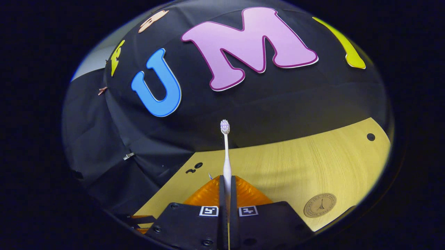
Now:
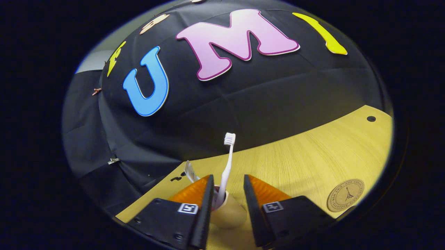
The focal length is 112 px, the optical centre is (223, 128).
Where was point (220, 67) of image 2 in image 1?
[233, 78]
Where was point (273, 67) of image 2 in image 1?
[286, 80]
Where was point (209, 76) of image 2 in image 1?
[222, 87]
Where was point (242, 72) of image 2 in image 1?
[255, 84]
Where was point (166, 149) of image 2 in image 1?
[180, 144]
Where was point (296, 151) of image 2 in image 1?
[295, 156]
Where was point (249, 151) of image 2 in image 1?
[256, 148]
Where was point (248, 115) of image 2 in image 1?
[258, 121]
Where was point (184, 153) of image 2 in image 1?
[197, 145]
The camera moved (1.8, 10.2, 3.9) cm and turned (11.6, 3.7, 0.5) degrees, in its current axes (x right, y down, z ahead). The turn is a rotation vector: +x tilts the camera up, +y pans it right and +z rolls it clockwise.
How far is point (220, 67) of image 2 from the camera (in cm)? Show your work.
In image 1: (233, 78)
Lens distortion: too large to triangulate
Depth by eye ≈ 29.3 cm
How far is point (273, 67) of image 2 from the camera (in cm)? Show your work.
In image 1: (286, 80)
Lens distortion: too large to triangulate
Depth by eye ≈ 26.5 cm
